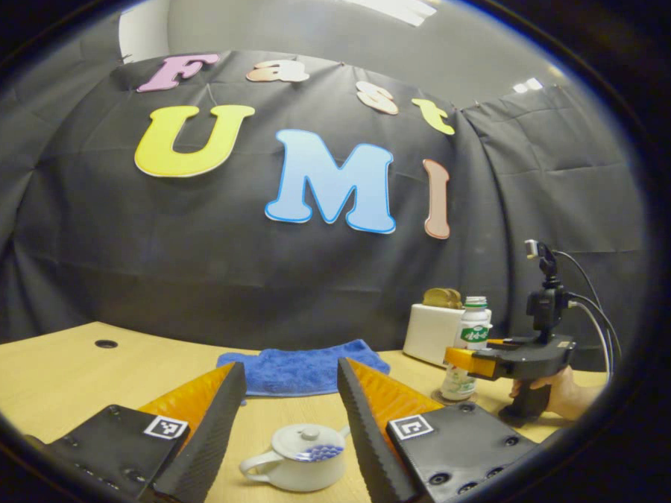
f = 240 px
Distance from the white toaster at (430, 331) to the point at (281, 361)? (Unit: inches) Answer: Close to 15.2 inches.
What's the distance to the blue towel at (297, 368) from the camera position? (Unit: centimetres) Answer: It's 40.8 centimetres away.
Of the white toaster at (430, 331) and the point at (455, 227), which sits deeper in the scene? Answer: The more distant is the point at (455, 227).
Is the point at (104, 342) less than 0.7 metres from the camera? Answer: Yes.
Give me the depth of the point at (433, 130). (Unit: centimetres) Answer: Estimated at 81.2 centimetres.
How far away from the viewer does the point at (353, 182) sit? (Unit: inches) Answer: About 25.4 inches from the camera.
